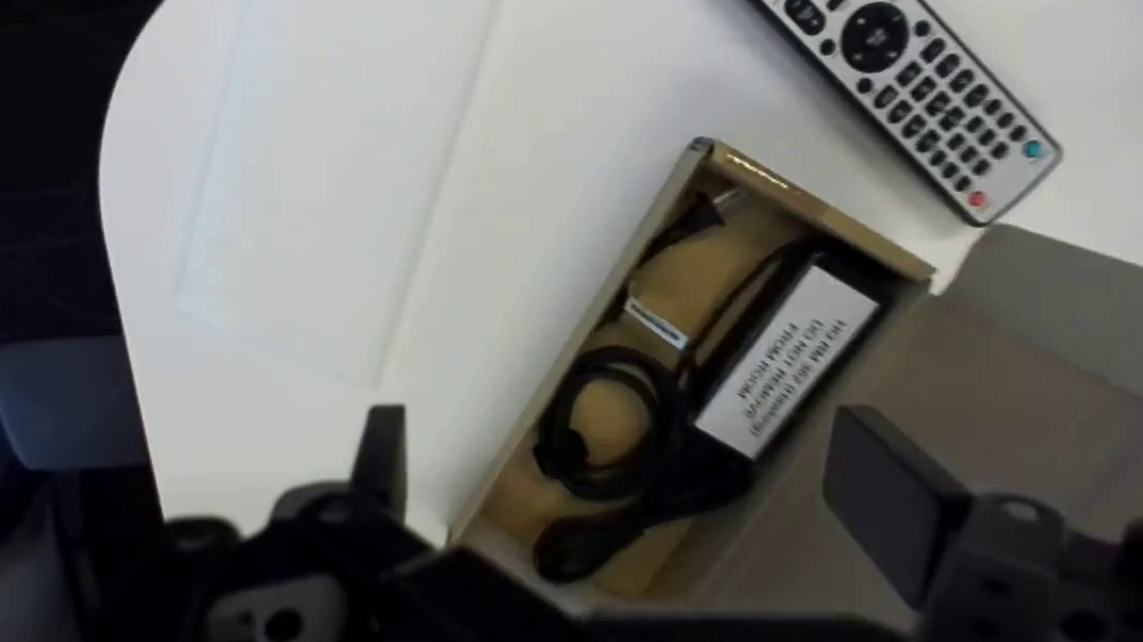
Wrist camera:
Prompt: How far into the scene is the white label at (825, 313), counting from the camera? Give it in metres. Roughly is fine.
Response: 0.38 metres

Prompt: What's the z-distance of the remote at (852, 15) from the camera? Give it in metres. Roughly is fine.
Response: 0.35 metres

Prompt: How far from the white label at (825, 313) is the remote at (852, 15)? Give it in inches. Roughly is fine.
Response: 5 inches

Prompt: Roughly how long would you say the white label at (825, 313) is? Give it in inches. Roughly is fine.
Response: 4 inches

